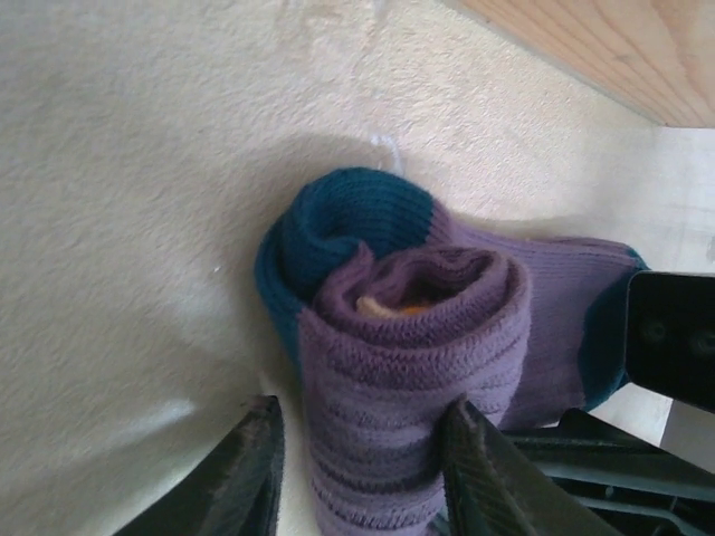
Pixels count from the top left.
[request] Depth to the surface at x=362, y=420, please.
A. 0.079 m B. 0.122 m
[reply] A
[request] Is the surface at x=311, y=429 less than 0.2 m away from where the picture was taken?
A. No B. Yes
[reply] B
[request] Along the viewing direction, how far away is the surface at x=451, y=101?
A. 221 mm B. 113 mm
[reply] B
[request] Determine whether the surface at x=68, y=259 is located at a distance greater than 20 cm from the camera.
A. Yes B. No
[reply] B
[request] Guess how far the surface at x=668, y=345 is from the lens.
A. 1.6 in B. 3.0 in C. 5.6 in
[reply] C
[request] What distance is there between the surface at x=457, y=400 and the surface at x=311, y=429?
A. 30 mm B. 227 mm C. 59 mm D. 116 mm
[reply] A
